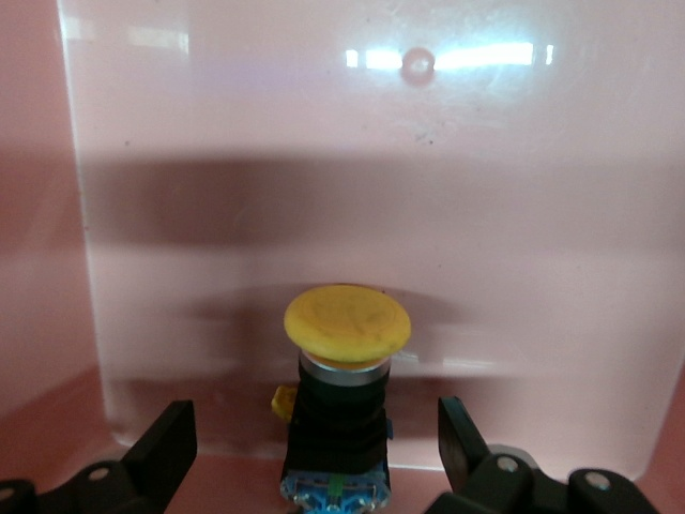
Relative to my fingertips, how far to the side is the button at (345,371)? Roughly is fine.
right: 1 cm

tool tip to the pink bin at (321,162), distance please
Roughly is fine.
about 10 cm

The button at (345,371) — depth? Roughly is fine.
about 12 cm

